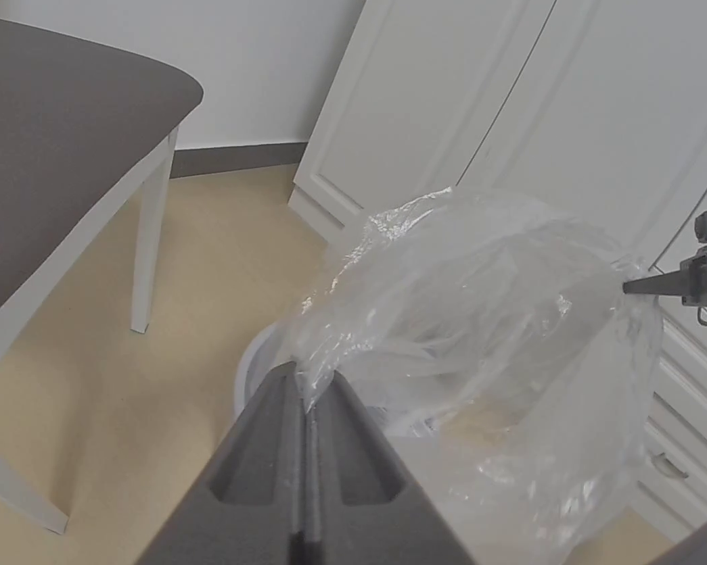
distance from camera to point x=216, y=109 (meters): 0.80
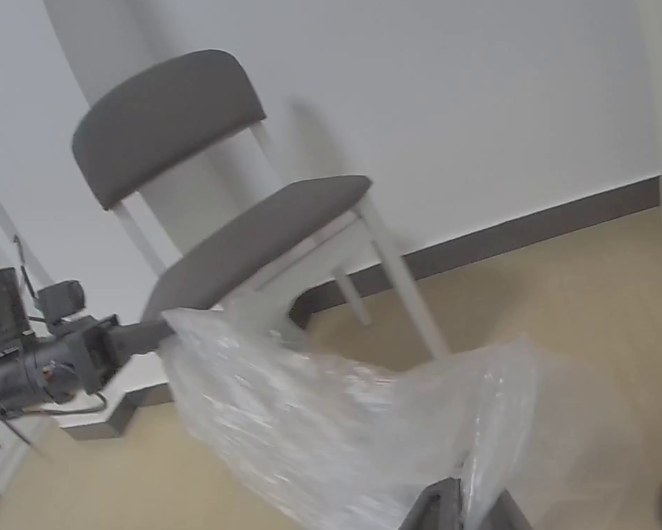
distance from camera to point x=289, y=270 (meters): 0.51
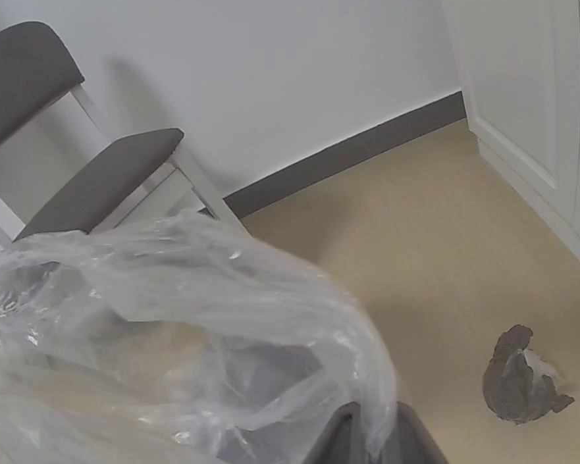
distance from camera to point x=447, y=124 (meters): 0.94
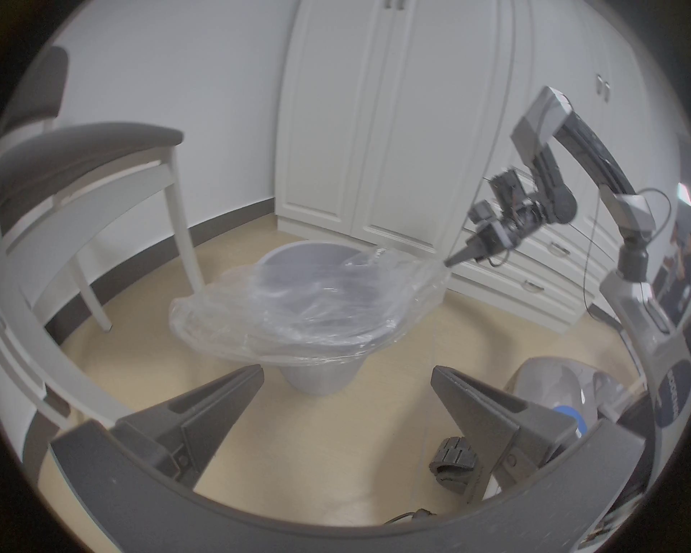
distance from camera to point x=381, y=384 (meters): 0.38
